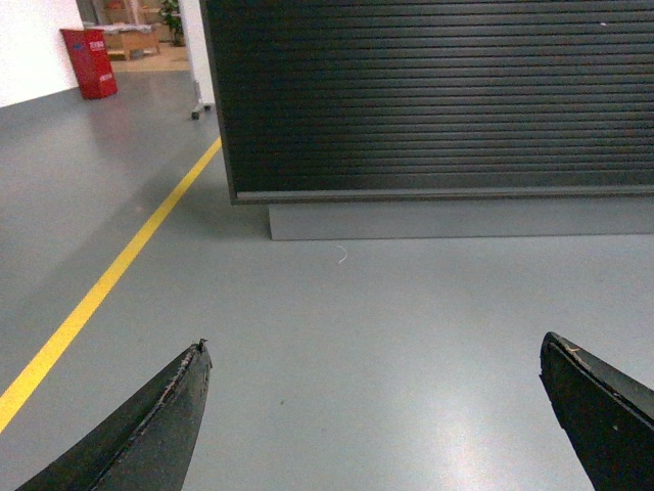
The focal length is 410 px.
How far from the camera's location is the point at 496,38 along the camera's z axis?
962 mm

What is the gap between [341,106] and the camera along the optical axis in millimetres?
1039

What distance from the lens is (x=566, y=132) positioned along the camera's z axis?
106.9 centimetres

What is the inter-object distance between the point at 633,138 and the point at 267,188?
3.248ft

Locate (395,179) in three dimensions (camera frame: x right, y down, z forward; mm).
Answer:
(164, -204, 1132)

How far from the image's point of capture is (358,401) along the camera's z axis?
0.774 metres

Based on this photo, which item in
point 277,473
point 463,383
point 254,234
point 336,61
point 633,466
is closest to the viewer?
point 633,466

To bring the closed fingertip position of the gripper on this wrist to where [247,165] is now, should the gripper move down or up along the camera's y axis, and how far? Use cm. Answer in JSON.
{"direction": "up", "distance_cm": 26.4}

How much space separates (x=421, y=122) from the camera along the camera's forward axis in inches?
41.60

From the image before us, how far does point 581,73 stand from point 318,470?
1.071 meters

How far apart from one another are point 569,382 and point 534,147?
1153mm

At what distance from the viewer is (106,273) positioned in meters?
1.137

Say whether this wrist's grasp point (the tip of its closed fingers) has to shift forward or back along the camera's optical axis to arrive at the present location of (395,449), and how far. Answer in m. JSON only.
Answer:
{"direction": "forward", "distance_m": 0.592}

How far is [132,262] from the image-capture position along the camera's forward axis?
3.897 ft

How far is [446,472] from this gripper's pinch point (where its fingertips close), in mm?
673

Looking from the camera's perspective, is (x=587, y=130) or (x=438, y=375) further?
(x=587, y=130)

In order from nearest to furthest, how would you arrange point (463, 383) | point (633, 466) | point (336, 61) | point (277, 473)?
1. point (633, 466)
2. point (277, 473)
3. point (463, 383)
4. point (336, 61)

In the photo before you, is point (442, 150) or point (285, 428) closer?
point (285, 428)

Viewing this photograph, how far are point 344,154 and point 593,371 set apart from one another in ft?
3.472

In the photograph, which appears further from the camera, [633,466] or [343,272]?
[343,272]

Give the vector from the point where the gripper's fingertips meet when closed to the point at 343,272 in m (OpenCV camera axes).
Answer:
(0.012, 0.031, 1.033)

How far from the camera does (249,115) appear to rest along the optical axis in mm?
1056

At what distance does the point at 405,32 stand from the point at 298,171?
429 millimetres

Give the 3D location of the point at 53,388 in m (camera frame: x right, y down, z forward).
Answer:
(-0.561, 0.269, 0.807)

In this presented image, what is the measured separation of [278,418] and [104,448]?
730 mm

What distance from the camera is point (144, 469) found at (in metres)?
0.073

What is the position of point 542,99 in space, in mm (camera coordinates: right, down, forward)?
(519, -388, 1029)
